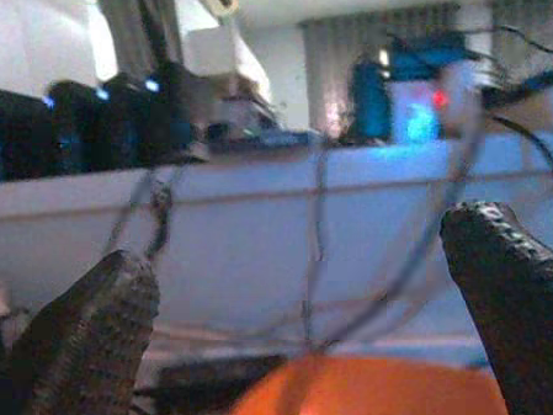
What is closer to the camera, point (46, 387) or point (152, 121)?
point (46, 387)

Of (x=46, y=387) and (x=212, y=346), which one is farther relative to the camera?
(x=212, y=346)

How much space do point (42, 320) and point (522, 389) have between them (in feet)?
0.239

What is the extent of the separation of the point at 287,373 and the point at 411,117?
0.953 ft

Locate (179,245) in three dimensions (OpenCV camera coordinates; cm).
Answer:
(-10.0, 4.0, 50.9)

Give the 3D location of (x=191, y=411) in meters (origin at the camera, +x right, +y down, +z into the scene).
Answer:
(-0.081, 0.193, 0.455)

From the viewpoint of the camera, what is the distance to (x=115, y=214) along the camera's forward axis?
1.683ft

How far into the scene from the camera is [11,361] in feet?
0.216

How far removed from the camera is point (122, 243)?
20.25 inches

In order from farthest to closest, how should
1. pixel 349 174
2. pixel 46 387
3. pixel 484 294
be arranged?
pixel 349 174, pixel 484 294, pixel 46 387

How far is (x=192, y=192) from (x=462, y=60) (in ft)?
0.977

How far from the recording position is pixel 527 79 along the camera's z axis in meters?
0.484

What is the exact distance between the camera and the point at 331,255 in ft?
1.602

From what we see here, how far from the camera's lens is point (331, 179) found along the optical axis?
473 millimetres

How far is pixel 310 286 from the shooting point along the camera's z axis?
49.2 centimetres

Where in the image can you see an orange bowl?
[416, 395]

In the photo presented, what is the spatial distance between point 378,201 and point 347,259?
0.208ft

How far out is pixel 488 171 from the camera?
1.491ft
